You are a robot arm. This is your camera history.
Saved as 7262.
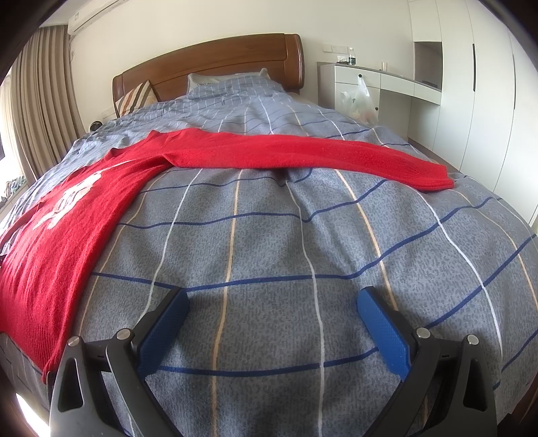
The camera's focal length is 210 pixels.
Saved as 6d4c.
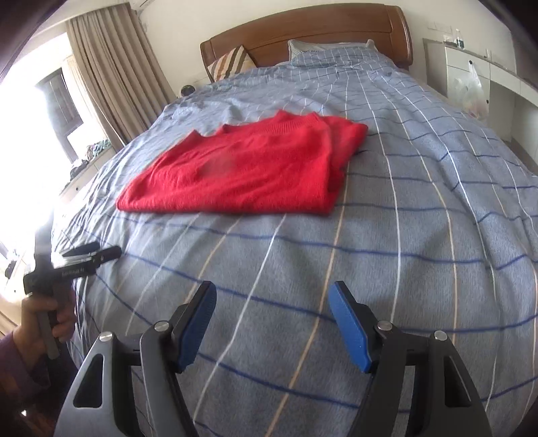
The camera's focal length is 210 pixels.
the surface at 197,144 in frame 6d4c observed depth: 38.6 cm
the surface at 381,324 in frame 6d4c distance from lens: 7.0 cm
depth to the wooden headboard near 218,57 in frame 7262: 124.3 cm
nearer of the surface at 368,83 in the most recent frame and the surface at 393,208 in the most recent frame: The surface at 393,208 in the most recent frame
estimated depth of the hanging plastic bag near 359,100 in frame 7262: 125.1 cm
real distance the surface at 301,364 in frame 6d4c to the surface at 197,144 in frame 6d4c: 42.1 cm
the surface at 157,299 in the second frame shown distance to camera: 14.9 cm
